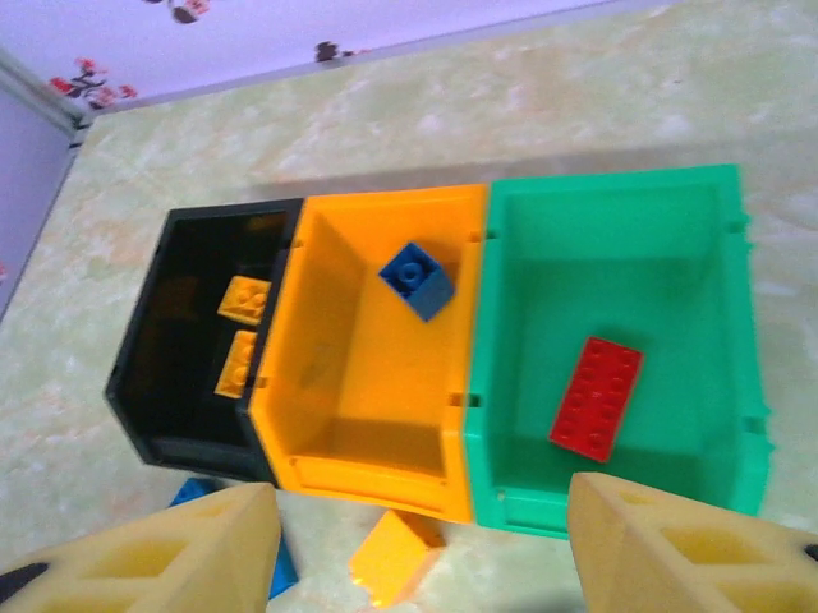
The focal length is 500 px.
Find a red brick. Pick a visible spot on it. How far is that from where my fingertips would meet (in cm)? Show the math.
Where the fingertips would meet: pixel (421, 502), depth ≈ 9.3 cm
Red brick: pixel (596, 399), depth ≈ 26.8 cm
Ahead = object depth - fingertip depth = 26.8 - 9.3 = 17.5 cm
Right of the fingertips ≈ 9.8 cm
Down from the fingertips ≈ 1.3 cm
Total distance = √(ahead² + right² + down²) = √(17.5² + 9.8² + 1.3²) = 20.1 cm
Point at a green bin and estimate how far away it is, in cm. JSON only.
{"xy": [563, 287], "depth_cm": 31.9}
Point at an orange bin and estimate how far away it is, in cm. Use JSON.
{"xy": [345, 377], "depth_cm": 34.9}
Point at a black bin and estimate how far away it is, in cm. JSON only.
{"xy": [160, 415], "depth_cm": 35.2}
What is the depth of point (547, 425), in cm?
29.1
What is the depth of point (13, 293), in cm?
56.7
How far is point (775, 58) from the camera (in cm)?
33.0
